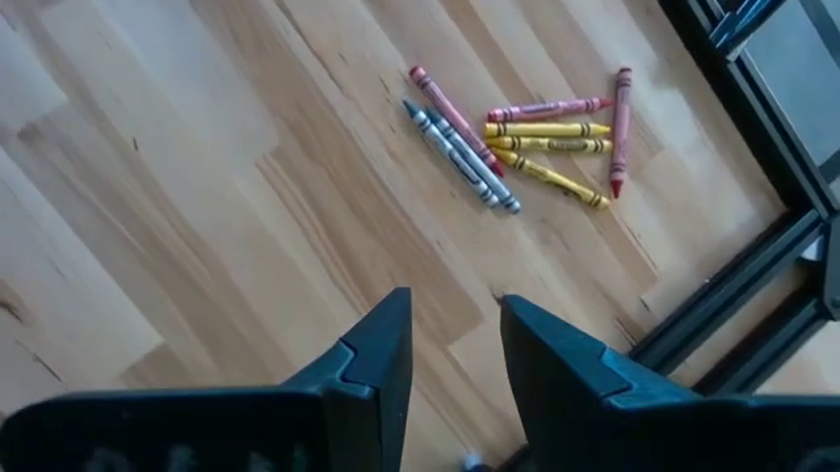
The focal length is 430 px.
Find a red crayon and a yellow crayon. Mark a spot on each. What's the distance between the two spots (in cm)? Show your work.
Red crayon: pixel (427, 85), depth ≈ 27.5 cm
Yellow crayon: pixel (591, 197), depth ≈ 29.4 cm
Difference across the image ≈ 13.4 cm
Depth difference = 29.4 - 27.5 = 1.9 cm
Total distance = sqrt(difference across the image^2 + depth difference^2) = sqrt(13.4^2 + 1.9^2) = 13.5 cm
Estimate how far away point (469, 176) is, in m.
0.28
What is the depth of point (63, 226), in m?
0.24
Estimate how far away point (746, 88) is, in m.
0.30
